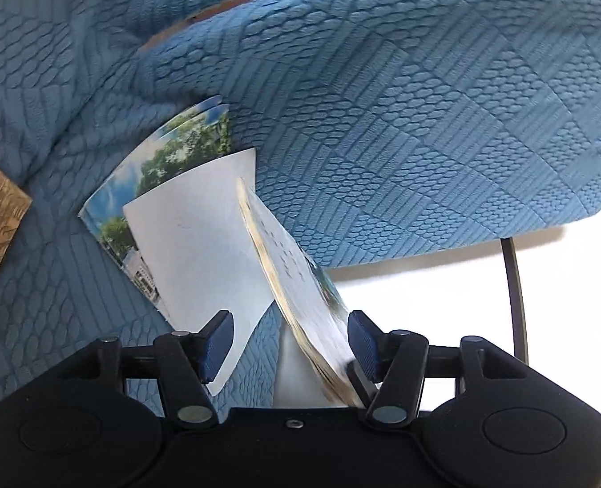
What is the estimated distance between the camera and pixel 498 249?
1.602ft

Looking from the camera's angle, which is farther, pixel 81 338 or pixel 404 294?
pixel 404 294

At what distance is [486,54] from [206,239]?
0.29 meters

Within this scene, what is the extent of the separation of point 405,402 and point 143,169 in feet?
0.75

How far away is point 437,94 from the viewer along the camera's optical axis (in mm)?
238

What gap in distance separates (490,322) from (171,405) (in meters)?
0.50

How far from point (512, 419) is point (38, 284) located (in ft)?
0.68

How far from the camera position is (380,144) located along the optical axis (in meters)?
0.29

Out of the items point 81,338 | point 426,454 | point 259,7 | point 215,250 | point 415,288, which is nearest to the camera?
point 426,454

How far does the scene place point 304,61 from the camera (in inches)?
8.78

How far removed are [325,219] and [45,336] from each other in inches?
12.36

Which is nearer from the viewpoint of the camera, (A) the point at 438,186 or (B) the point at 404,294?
(A) the point at 438,186

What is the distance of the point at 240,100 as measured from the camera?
27.1cm

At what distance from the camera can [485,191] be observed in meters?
0.34

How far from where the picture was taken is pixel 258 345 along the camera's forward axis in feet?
1.23

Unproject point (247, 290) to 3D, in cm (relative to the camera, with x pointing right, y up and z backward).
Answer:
(-5.8, -5.1, -36.0)

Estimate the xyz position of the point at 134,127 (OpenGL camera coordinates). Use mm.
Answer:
(-123, 86, -214)

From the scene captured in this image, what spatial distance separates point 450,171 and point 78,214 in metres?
0.33

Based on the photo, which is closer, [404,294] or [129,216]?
[129,216]

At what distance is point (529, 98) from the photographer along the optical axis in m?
0.23

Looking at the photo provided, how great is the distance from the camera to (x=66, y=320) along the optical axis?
0.505 feet

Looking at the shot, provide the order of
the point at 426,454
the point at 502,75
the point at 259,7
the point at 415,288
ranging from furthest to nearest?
the point at 415,288 > the point at 502,75 > the point at 259,7 > the point at 426,454

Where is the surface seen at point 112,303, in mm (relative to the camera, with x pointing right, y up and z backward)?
(-122, -40, -191)
